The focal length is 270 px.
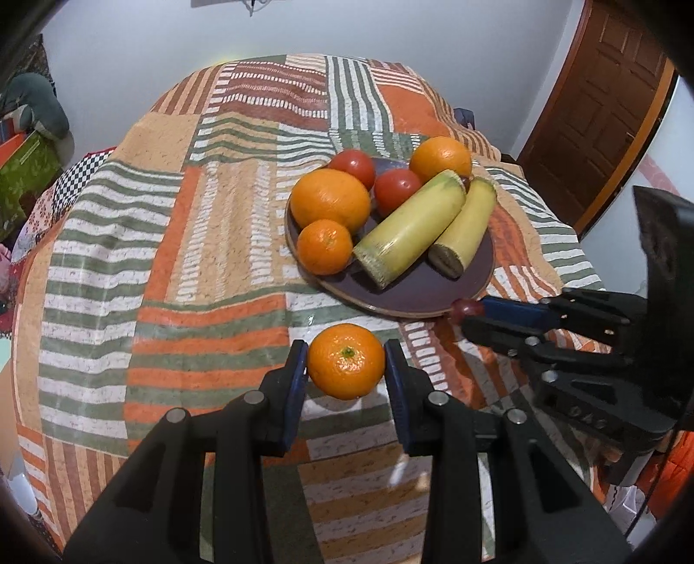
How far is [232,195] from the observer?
236mm

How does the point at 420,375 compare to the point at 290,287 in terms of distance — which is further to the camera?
the point at 290,287

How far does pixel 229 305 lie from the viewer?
0.174 meters

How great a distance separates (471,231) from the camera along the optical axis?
20.5 cm

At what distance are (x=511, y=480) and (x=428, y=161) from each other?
24.0cm

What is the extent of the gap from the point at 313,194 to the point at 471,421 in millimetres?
170

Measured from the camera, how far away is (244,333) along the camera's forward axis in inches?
6.40

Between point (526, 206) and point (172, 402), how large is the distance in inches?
17.04

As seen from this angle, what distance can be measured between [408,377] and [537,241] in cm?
28.4

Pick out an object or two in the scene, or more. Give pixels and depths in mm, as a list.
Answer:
- dark purple round plate (411, 300): 195 mm
- green stem scar (348, 351): 103 mm
- patchwork striped tablecloth (129, 260): 172 mm

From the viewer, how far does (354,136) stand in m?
0.372

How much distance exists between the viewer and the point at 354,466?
12.1 centimetres

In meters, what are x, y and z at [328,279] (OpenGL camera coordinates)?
(-0.014, 0.000, -0.187)

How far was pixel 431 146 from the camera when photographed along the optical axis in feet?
0.717

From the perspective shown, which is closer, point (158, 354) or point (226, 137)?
point (158, 354)

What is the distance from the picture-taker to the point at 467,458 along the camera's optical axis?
5.1 centimetres

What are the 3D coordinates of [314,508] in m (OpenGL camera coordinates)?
(-0.018, -0.123, -0.103)

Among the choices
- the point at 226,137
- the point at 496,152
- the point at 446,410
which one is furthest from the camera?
the point at 496,152
